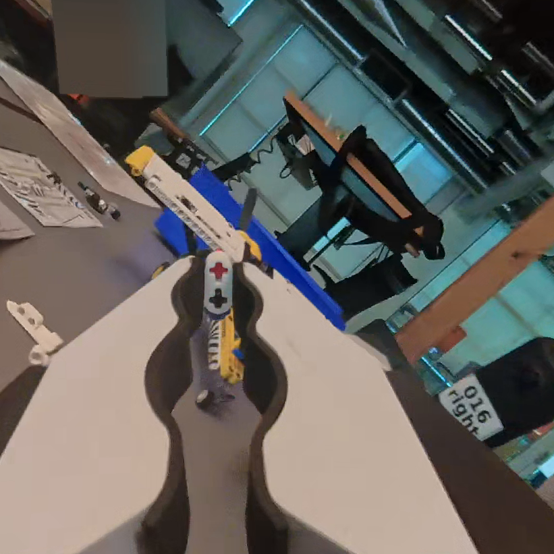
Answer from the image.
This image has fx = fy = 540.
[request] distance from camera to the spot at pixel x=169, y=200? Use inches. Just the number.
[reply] 17.2
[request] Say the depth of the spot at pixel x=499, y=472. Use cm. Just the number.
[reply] 7.8
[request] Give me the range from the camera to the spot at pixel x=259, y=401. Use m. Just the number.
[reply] 0.108
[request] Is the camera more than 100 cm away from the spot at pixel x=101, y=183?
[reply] no
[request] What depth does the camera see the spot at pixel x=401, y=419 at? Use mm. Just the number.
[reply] 86
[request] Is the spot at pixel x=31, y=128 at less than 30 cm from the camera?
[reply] no
